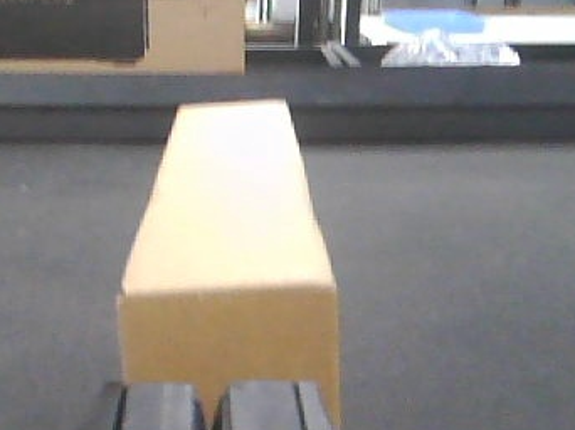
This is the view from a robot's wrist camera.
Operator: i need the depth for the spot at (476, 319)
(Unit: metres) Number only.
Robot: 0.537
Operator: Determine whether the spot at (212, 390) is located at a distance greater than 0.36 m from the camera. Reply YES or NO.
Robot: NO
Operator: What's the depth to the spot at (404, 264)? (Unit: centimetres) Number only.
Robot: 61.9
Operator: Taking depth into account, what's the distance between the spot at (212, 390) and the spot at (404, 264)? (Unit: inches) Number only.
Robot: 16.5
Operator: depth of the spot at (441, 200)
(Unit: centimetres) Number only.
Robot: 76.0
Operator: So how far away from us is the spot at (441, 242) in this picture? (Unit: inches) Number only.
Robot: 26.1
